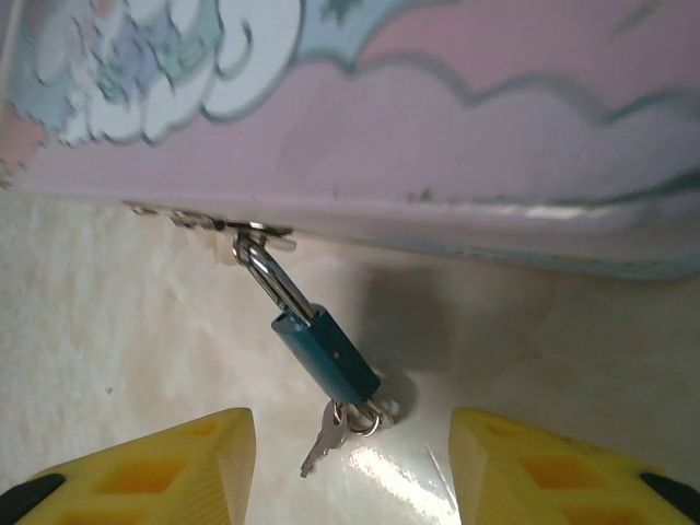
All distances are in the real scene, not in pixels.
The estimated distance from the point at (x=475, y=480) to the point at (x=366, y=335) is 5.7 centimeters.
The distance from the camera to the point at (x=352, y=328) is 13.2 centimeters.
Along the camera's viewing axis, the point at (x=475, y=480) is 7.6 centimeters out.
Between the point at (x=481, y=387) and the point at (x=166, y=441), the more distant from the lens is the point at (x=481, y=387).
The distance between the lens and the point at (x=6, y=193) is 40.5 centimeters.
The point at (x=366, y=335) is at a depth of 12.8 centimeters.
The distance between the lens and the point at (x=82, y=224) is 27.6 centimeters.
